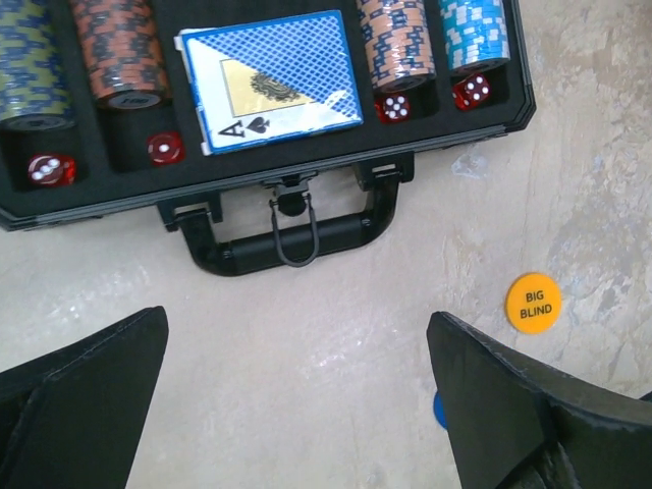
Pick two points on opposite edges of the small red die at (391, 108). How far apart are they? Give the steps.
Actual size ≈ 2.1 cm
Edges: (377, 113), (408, 103)
Apparent size = sqrt((408 - 377)^2 + (113 - 103)^2) = 33 px
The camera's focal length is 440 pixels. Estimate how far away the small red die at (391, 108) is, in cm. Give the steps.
Depth = focal length * actual size / apparent size = 440 * 2.1 / 33 = 28.0 cm
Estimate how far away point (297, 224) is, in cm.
30.2
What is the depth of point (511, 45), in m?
0.281
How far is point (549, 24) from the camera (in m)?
0.341
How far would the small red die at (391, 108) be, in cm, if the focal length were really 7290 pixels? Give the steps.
Depth = focal length * actual size / apparent size = 7290 * 2.1 / 33 = 463.9 cm
